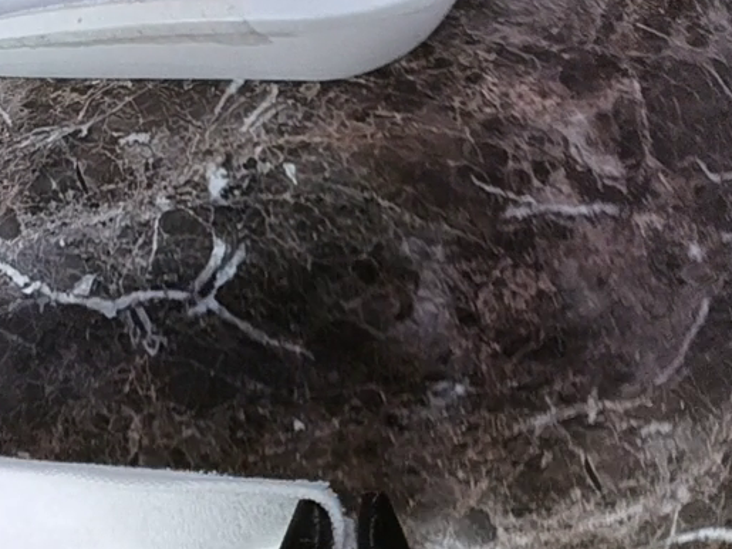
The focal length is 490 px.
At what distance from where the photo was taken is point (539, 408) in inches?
6.64

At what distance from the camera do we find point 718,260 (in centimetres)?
16.8

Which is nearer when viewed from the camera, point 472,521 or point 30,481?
point 30,481

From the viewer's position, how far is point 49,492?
0.133 metres

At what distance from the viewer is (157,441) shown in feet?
0.581

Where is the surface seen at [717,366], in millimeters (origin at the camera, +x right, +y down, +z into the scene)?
(146, 38, 164)

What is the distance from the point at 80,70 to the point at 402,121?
14.0 cm

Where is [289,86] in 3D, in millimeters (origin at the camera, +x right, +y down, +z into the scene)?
(-31, -77, 188)

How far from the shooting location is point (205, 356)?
0.179 meters

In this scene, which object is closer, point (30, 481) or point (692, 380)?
point (30, 481)

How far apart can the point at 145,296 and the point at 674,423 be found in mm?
220

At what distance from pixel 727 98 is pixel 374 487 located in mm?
230

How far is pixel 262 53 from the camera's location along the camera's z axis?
0.142 m

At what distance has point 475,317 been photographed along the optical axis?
0.174 m

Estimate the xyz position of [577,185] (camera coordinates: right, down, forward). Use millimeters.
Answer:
(83, -34, 176)

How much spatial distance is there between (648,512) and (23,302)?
28.9cm

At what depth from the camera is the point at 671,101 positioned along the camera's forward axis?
0.177 metres

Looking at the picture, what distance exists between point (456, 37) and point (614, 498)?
198 mm

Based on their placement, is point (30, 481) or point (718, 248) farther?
point (718, 248)

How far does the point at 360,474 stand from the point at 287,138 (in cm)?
13.2

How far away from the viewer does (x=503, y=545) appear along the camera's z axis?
0.164 meters
